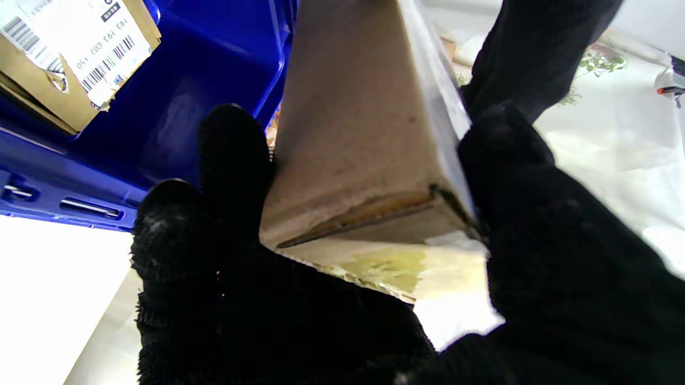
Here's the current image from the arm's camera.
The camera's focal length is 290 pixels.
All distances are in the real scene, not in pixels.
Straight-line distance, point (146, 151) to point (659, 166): 1130 mm.
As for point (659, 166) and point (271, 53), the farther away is point (659, 166).
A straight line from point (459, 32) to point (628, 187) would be 613 mm long.
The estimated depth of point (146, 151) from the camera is 254 mm.
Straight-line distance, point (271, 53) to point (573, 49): 232 mm.
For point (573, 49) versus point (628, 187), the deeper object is point (628, 187).
